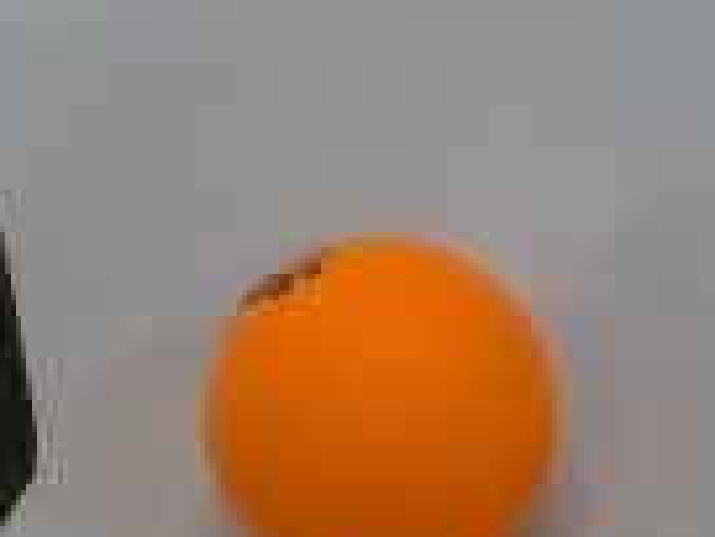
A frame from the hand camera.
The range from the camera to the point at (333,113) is 173 millimeters.
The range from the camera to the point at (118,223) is 164 millimeters.
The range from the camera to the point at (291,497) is 117 millimeters.
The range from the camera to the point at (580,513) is 142 millimeters.
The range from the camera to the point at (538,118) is 173 millimeters.
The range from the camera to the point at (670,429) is 147 millimeters.
